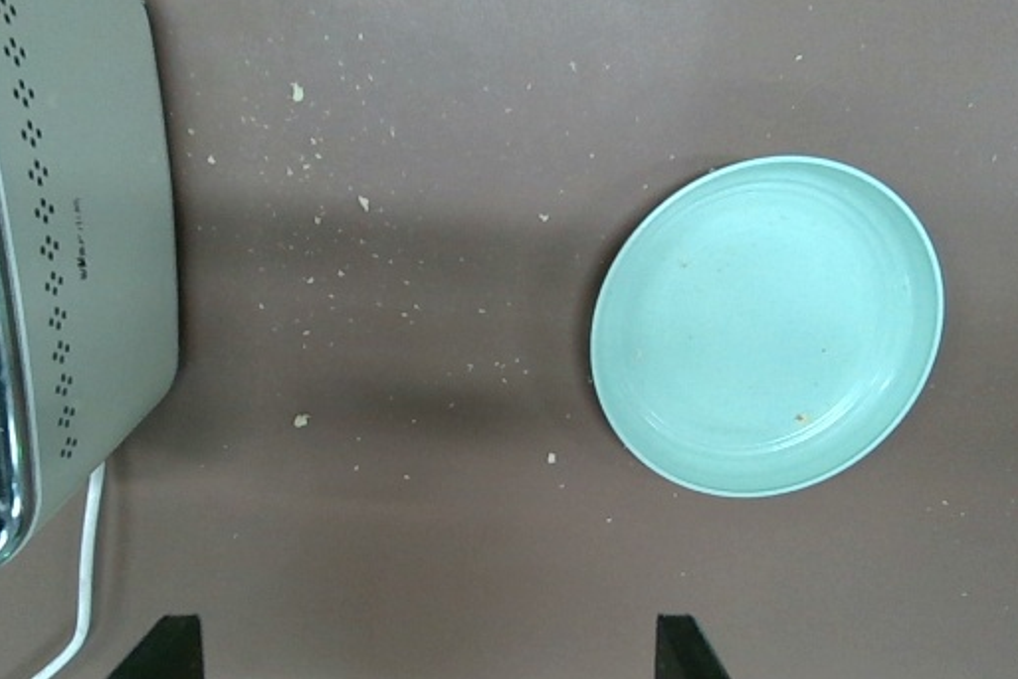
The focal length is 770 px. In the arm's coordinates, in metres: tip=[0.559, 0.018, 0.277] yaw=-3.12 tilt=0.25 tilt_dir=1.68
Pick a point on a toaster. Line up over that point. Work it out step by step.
Toaster: at (8, 313)
Where the gripper would land: (448, 284)
Error right in the image ≈ -0.141 m
Error up in the image ≈ 0.041 m, after correcting for the viewing angle (in raw pixels, the point is below the landing spot)
Image right, in the arm's axes = (cos(yaw), sin(yaw)) = (cos(-3.12), sin(-3.12)) = (-1.000, -0.022)
Image up, in the arm's axes = (-sin(yaw), cos(yaw)) = (0.022, -1.000)
Move = error right × image right + error up × image up = -0.141 × (-1.000, -0.022) + 0.041 × (0.022, -1.000) = (0.142, -0.038) m
New position = tip + move = (0.559, 0.018) + (0.142, -0.038) = (0.701, -0.020) m
Distance to move = √(0.142² + (-0.038)²) = 0.147 m
Lined up before the move (within 0.02 m)? 0.147 ≥ 0.02, so no
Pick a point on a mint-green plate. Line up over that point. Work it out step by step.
Mint-green plate: at (771, 317)
Where the gripper would land: (448, 284)
Error right in the image ≈ 0.186 m
Error up in the image ≈ -0.024 m
Image right, in the arm's axes = (cos(yaw), sin(yaw)) = (cos(-3.12), sin(-3.12)) = (-1.000, -0.022)
Image up, in the arm's axes = (-sin(yaw), cos(yaw)) = (0.022, -1.000)
Move = error right × image right + error up × image up = 0.186 × (-1.000, -0.022) + (-0.024) × (0.022, -1.000) = (-0.187, 0.020) m
New position = tip + move = (0.559, 0.018) + (-0.187, 0.020) = (0.372, 0.038) m
Distance to move = √((-0.187)² + 0.020²) = 0.188 m
Lined up before the move (within 0.02 m)? 0.188 ≥ 0.02, so no
